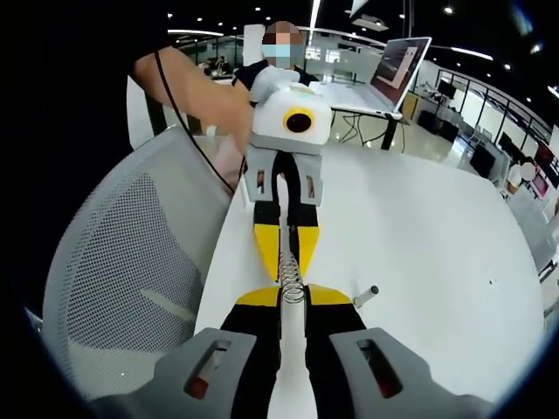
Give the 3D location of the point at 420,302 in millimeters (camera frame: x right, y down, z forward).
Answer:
(209, 151, 206)

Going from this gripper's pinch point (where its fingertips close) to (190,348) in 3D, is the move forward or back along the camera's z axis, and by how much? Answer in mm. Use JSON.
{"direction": "back", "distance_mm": 82}

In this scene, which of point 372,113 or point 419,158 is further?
point 419,158

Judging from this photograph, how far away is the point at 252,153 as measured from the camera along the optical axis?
0.177 m

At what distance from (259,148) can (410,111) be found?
5.224m

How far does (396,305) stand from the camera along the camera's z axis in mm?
207

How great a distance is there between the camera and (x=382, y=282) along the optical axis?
23.7 cm

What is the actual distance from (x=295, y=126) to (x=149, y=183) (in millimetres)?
196

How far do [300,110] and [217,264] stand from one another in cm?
22.9

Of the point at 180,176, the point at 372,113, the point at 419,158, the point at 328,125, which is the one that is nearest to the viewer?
the point at 328,125

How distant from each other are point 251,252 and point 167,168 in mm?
177

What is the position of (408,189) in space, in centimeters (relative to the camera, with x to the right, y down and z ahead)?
(30.9, -4.3, 40.1)

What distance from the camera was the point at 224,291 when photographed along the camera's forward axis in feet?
0.726

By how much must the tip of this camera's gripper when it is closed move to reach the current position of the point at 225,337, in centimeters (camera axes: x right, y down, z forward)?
(-2.7, -1.4, -7.3)

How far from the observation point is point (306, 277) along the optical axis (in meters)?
0.245

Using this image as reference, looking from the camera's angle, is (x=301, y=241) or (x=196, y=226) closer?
(x=301, y=241)

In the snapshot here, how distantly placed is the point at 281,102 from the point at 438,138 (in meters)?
5.226

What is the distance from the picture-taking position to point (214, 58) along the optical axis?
311.9 centimetres

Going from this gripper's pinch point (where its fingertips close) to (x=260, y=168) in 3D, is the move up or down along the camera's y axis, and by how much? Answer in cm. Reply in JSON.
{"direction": "up", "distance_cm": 9.8}

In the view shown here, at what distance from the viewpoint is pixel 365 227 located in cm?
31.1

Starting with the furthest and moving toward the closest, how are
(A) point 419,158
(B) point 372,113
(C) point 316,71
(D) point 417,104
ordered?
(C) point 316,71
(D) point 417,104
(A) point 419,158
(B) point 372,113

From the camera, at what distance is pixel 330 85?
54.7 cm

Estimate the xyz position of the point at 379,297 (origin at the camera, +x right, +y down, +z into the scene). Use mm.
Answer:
(133, 131, 220)

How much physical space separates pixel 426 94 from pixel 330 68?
2.732 m

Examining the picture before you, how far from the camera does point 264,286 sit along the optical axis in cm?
23.2

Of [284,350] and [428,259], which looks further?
[428,259]

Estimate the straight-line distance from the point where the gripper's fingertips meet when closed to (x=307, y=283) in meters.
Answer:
0.123
